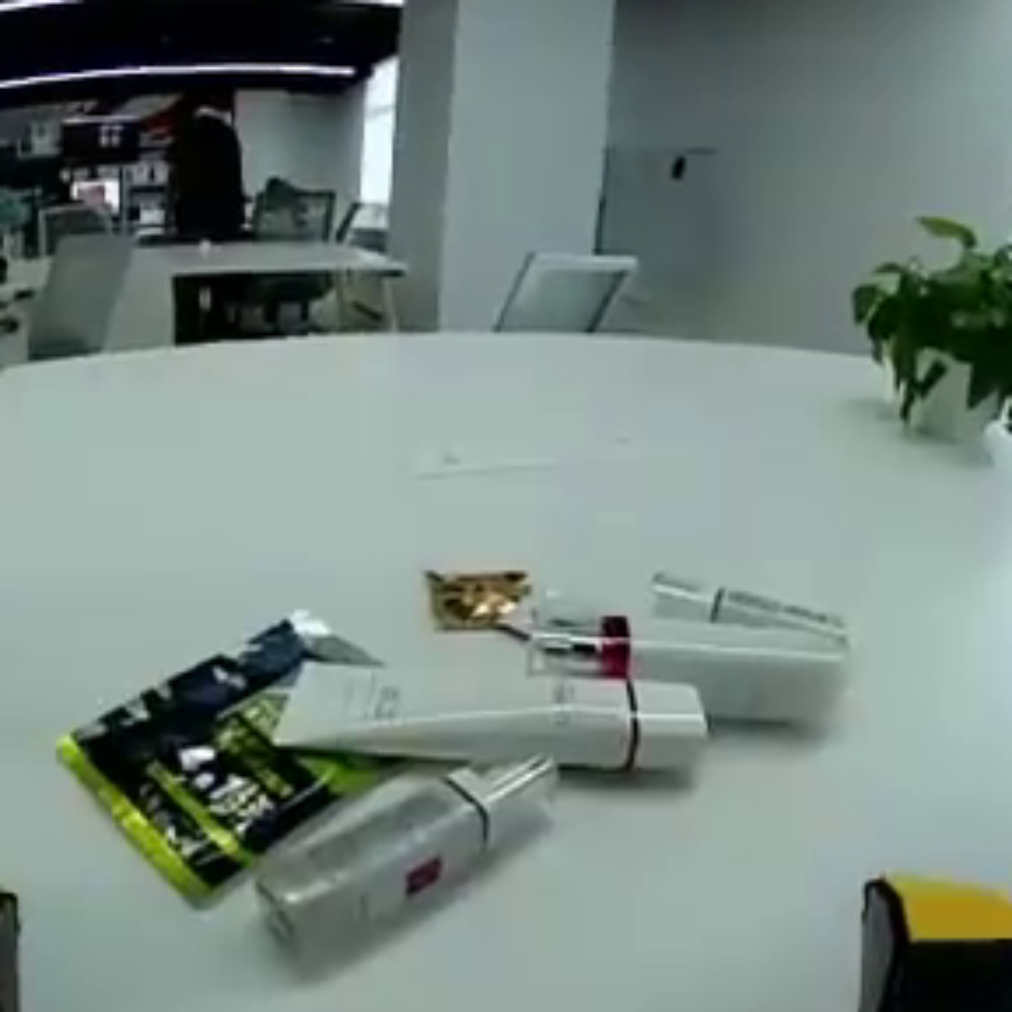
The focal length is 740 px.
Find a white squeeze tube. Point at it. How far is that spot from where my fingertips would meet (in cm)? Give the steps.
Where the fingertips would meet: pixel (423, 843), depth: about 12.4 cm
White squeeze tube: pixel (344, 709), depth: about 32.5 cm
Forward = object depth - fingertip depth = 32.5 - 12.4 = 20.1 cm
Right of the fingertips: about -3.9 cm
Down from the fingertips: about 1.7 cm
Total distance = sqrt(forward^2 + right^2 + down^2) = sqrt(20.1^2 + (-3.9)^2 + 1.7^2) = 20.5 cm
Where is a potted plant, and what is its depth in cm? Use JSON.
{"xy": [968, 334], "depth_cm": 79.9}
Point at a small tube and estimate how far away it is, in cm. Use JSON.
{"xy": [330, 891], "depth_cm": 23.2}
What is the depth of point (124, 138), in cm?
421.6
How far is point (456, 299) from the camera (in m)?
2.94
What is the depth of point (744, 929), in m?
0.24
